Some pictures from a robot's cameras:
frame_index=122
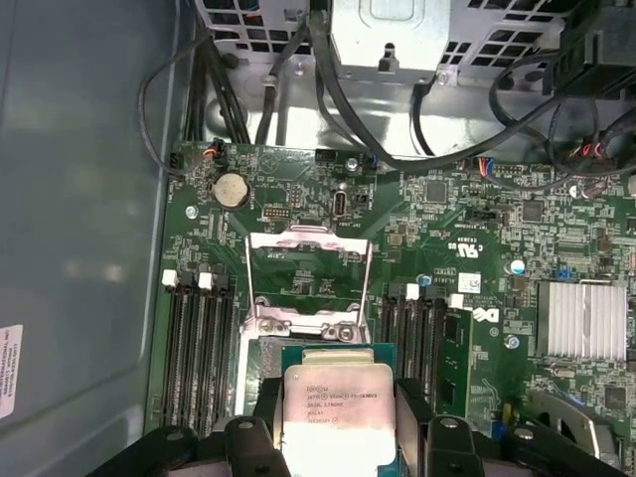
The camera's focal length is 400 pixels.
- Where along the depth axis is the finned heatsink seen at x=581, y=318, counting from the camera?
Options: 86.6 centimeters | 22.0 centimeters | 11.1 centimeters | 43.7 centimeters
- 22.0 centimeters
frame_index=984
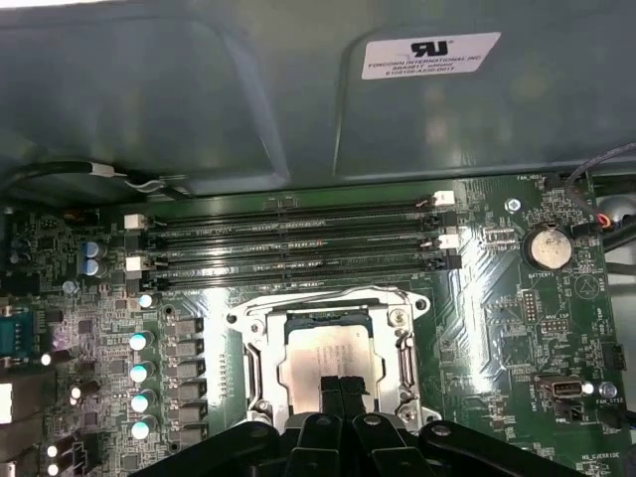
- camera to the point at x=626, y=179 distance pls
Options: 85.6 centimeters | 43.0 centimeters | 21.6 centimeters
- 21.6 centimeters
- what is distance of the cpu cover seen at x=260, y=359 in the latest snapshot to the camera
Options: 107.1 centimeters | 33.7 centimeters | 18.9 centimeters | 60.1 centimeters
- 18.9 centimeters
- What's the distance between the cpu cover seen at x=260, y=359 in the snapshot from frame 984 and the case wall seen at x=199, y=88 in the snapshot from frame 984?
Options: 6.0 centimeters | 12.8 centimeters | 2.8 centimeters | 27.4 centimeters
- 12.8 centimeters
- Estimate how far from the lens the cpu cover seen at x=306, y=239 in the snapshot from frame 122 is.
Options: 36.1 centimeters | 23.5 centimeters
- 23.5 centimeters
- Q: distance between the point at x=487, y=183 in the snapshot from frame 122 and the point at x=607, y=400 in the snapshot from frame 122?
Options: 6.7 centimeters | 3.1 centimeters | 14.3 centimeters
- 14.3 centimeters
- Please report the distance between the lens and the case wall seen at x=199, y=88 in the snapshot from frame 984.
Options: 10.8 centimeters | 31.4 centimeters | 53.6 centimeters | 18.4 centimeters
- 10.8 centimeters
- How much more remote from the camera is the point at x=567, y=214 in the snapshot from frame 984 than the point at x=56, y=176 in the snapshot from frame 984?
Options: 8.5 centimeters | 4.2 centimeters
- 4.2 centimeters
